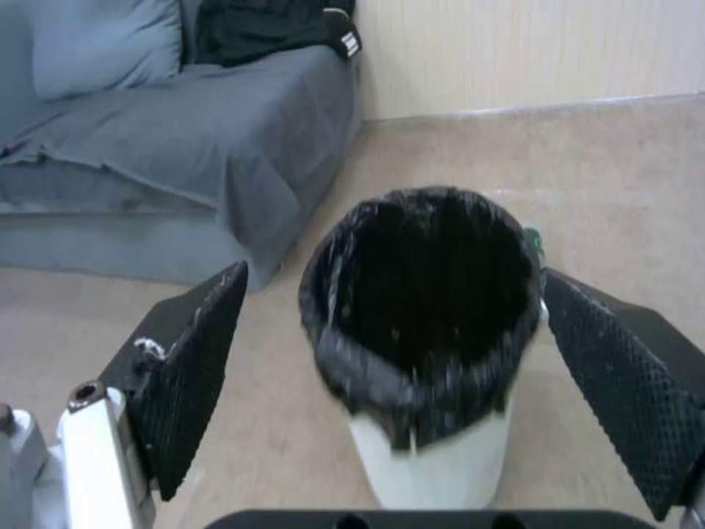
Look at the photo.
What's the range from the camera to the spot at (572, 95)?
The spot at (572, 95) appears at a camera distance of 43.3 inches.

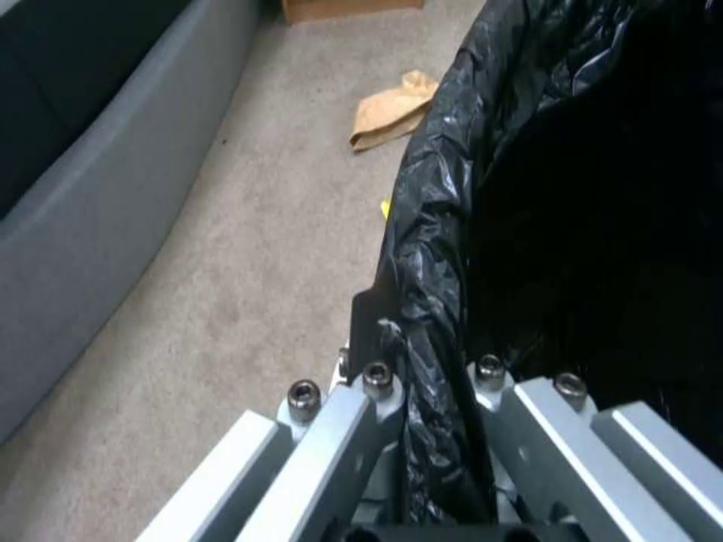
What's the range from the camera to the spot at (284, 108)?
The spot at (284, 108) appears at a camera distance of 33.5 inches.

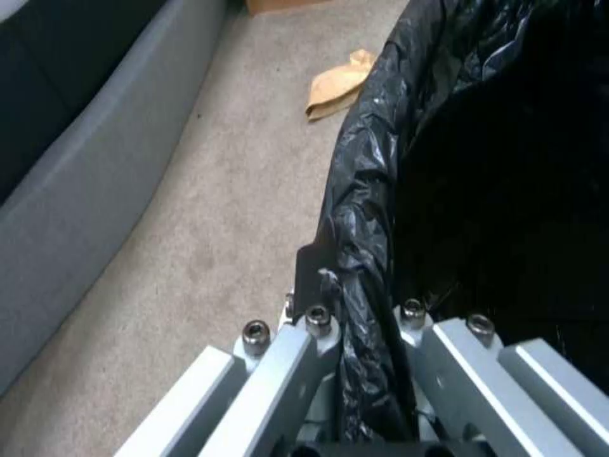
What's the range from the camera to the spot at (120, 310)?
The spot at (120, 310) appears at a camera distance of 21.9 inches.

